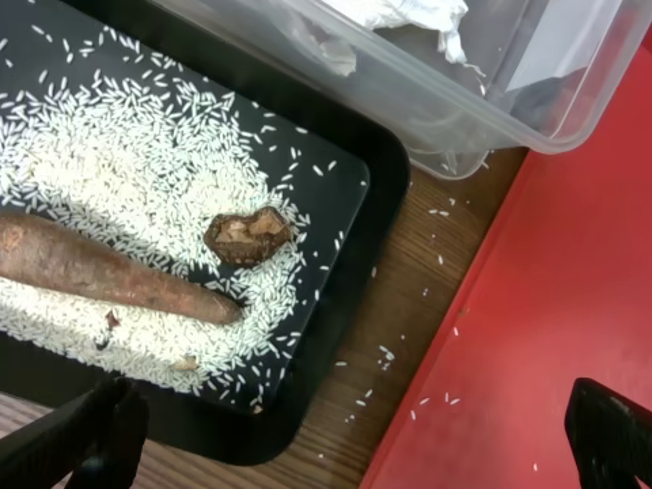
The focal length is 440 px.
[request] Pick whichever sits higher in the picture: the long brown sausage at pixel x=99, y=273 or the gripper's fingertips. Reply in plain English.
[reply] In the picture, the long brown sausage at pixel x=99, y=273 appears higher than the gripper's fingertips.
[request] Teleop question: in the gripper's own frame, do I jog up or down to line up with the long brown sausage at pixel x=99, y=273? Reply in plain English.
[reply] It's down.
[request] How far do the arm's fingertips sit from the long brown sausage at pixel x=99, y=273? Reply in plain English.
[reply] My estimate: 6.6 inches.
